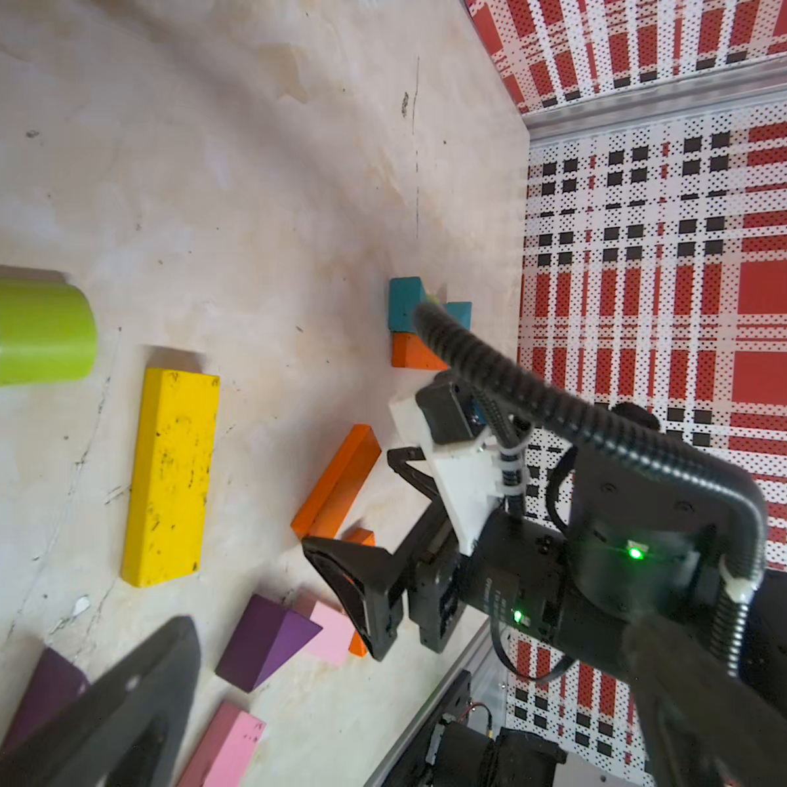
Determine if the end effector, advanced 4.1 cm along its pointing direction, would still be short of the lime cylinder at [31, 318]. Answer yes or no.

yes

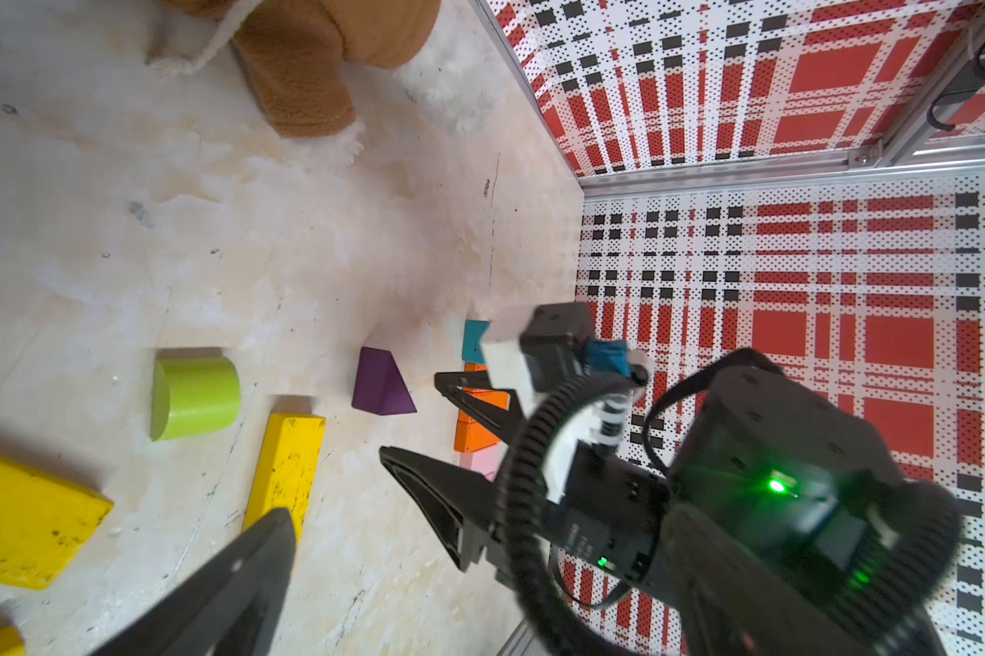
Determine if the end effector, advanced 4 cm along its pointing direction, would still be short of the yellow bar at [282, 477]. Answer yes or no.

yes

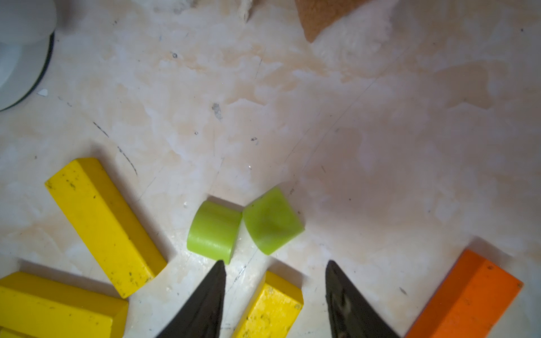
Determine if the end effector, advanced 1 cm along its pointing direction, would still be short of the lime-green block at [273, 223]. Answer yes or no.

yes

